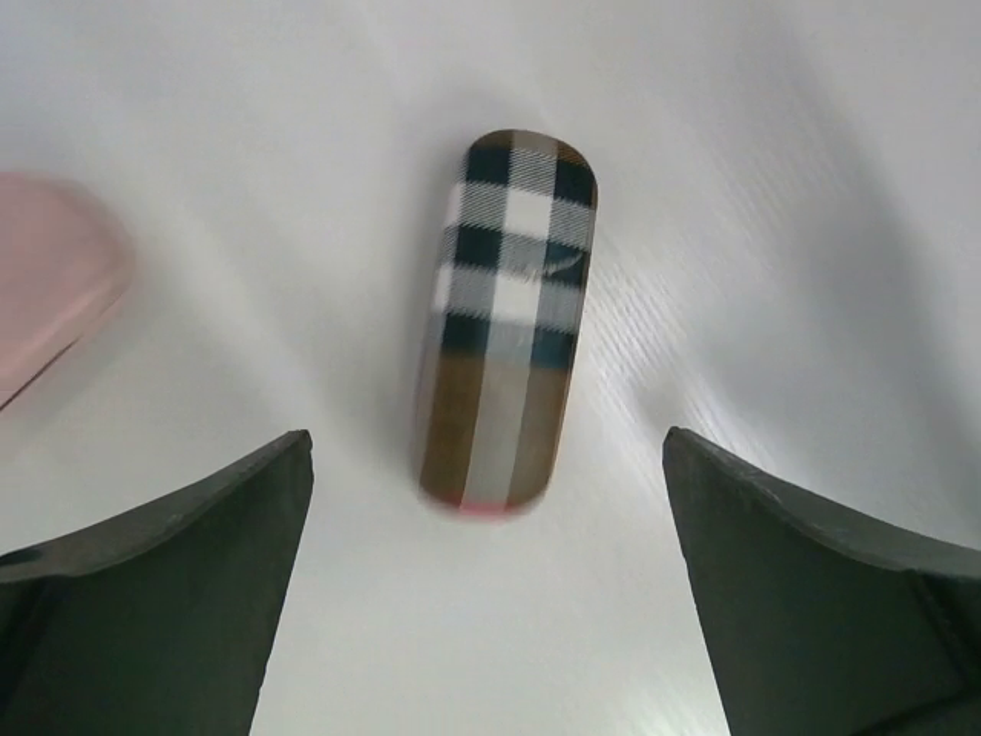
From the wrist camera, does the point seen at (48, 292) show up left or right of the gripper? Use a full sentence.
With respect to the fingers, the point seen at (48, 292) is located on the left.
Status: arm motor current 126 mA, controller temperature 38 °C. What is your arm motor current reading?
My arm motor current is 126 mA.
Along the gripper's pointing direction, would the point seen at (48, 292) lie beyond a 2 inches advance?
Yes
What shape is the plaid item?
It is a long, narrow shape with rounded ends.
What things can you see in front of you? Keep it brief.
A checkered rounded object, part of a pink object, and two gripper fingers on a white surface.
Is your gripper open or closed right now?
My gripper is open, with a clear gap between its two fingers.
